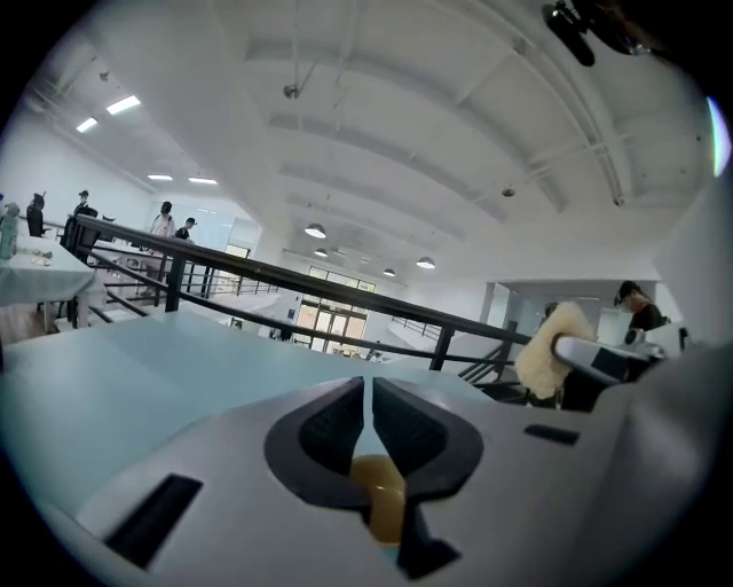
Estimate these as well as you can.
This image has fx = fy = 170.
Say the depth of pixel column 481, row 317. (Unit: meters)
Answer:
approx. 4.20 meters
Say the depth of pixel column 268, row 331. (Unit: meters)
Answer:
approx. 7.44 meters
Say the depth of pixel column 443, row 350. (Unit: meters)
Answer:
approx. 0.91 meters
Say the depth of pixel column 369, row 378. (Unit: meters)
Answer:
approx. 0.55 meters
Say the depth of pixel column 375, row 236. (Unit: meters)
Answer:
approx. 6.50 meters
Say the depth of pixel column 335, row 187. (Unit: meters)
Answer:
approx. 4.15 meters
